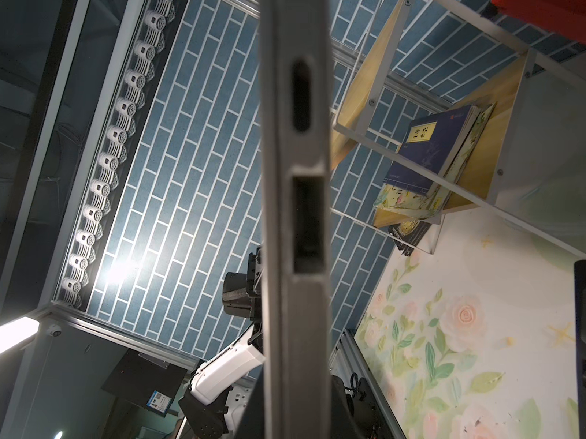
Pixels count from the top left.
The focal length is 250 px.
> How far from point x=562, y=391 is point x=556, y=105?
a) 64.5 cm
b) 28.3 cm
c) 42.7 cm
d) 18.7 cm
c)
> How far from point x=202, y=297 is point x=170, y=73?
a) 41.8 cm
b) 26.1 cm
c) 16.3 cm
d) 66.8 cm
d)
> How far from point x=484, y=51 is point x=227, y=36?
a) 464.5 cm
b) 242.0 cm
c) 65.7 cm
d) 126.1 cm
c)
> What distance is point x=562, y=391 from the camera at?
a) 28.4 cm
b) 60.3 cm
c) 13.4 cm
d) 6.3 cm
a)
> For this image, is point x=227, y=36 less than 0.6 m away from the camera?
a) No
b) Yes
a)
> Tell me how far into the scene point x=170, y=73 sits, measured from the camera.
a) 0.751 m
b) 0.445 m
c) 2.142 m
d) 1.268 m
a)
